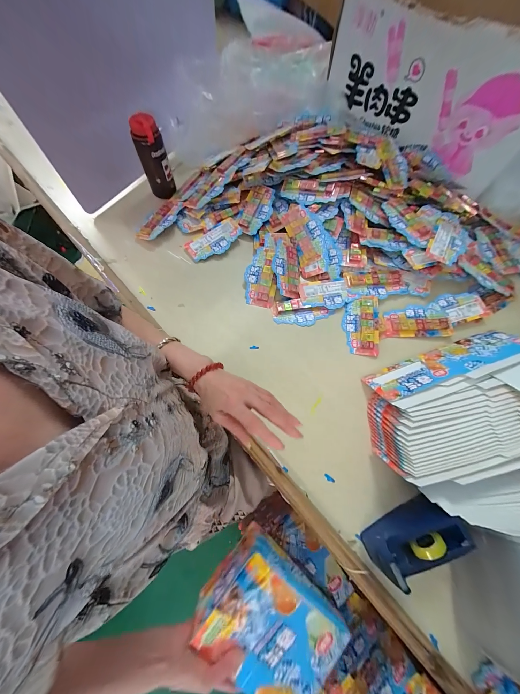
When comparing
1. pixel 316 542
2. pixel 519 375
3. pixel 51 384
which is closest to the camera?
pixel 51 384

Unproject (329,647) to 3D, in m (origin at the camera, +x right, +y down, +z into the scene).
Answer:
(0.107, 0.464, 0.362)

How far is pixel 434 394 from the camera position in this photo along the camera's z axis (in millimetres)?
421

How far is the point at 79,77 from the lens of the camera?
466 millimetres

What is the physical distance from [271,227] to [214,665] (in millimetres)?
832

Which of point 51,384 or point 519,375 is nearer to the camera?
point 51,384

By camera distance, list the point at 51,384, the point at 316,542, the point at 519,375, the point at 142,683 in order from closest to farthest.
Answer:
the point at 51,384 → the point at 142,683 → the point at 519,375 → the point at 316,542

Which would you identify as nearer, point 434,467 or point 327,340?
point 434,467

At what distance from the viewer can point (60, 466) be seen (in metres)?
0.14

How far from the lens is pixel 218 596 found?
1.237ft

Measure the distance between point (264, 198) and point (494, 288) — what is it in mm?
602

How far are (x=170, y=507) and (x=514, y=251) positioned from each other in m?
0.94

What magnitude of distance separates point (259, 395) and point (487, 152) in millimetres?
774

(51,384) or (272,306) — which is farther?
(272,306)

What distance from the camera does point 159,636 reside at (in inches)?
13.54

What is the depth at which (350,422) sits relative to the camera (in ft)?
1.50

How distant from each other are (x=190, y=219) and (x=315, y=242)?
34.2 centimetres

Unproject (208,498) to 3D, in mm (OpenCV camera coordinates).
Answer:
(-84, 249, 385)

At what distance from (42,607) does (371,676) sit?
23.01 inches

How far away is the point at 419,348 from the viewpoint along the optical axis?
1.696ft

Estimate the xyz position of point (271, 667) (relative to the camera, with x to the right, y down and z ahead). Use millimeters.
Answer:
(18, 484, 355)

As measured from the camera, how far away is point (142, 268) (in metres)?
0.59

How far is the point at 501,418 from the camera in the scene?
1.278ft
